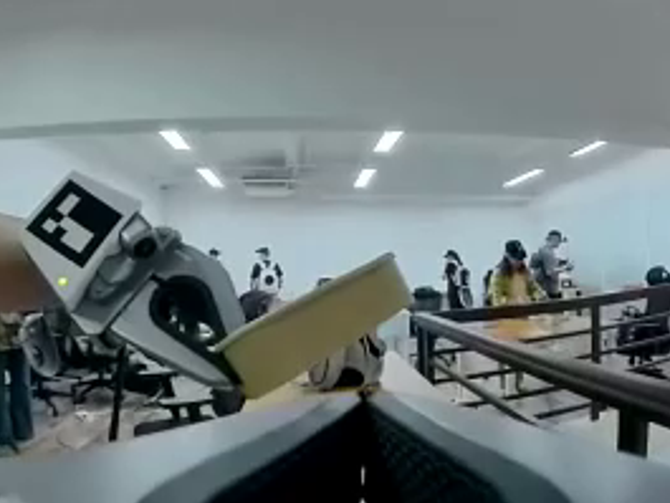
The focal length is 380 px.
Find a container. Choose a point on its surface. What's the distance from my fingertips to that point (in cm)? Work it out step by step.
Where the fingertips would meet: at (345, 390), depth ~ 10.7 cm
Container: at (319, 319), depth ~ 26.8 cm
Forward = object depth - fingertip depth = 26.8 - 10.7 = 16.1 cm
Right of the fingertips ~ -2.8 cm
Down from the fingertips ~ 2.6 cm
Straight-line distance = sqrt(forward**2 + right**2 + down**2) = sqrt(16.1**2 + (-2.8)**2 + 2.6**2) = 16.5 cm
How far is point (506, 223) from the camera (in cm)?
512.7
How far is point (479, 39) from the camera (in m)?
2.536
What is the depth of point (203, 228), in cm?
507.8
